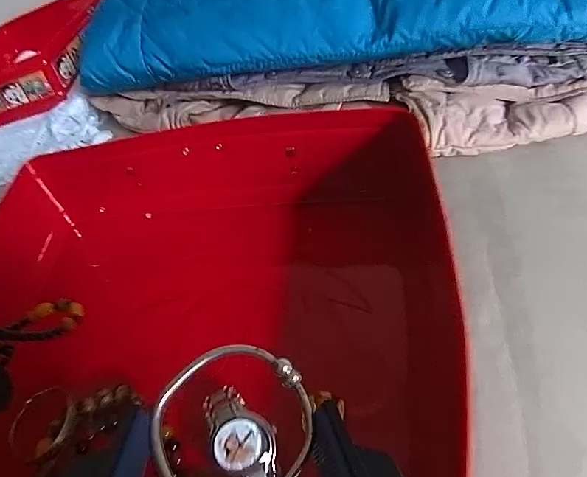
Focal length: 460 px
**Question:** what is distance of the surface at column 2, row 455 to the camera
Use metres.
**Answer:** about 0.197 m

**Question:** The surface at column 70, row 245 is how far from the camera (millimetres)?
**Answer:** about 300 mm

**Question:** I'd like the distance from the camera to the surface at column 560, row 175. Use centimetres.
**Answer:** about 27.5 cm

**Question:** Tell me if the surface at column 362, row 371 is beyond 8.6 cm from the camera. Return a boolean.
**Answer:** true

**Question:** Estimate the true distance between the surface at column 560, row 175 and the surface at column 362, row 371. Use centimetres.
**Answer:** about 20.0 cm

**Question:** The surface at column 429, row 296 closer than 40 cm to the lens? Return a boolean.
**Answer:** true

